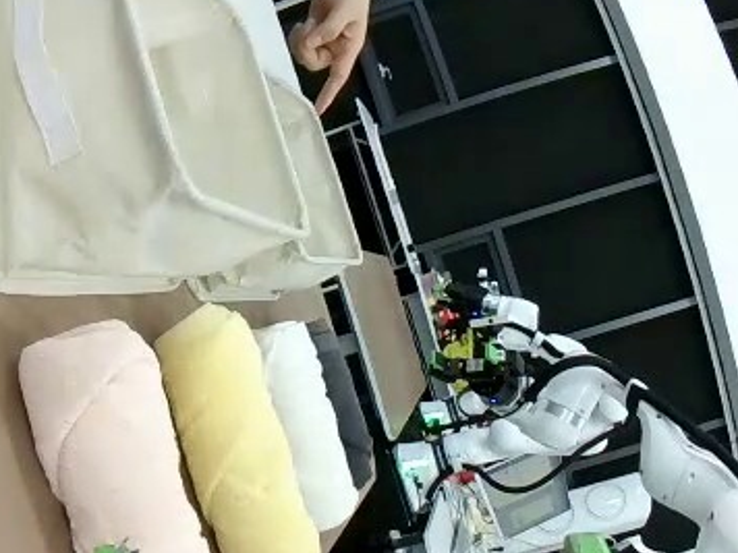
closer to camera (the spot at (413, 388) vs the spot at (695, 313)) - The spot at (413, 388)
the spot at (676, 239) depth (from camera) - 13 feet
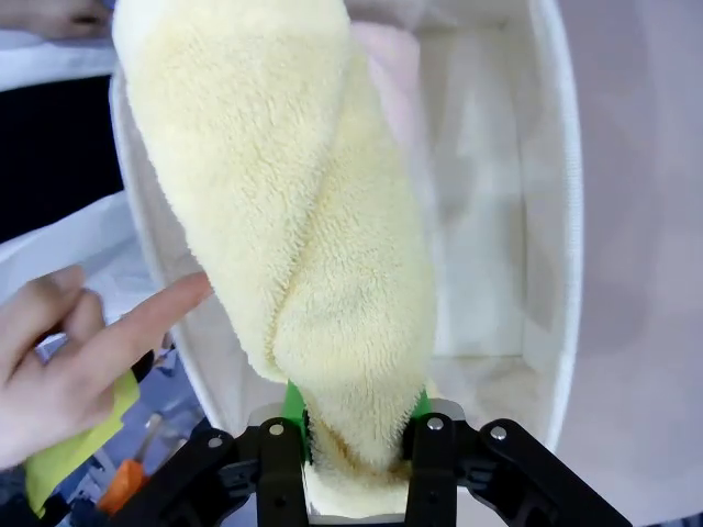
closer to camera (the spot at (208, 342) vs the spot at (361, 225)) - The spot at (361, 225)
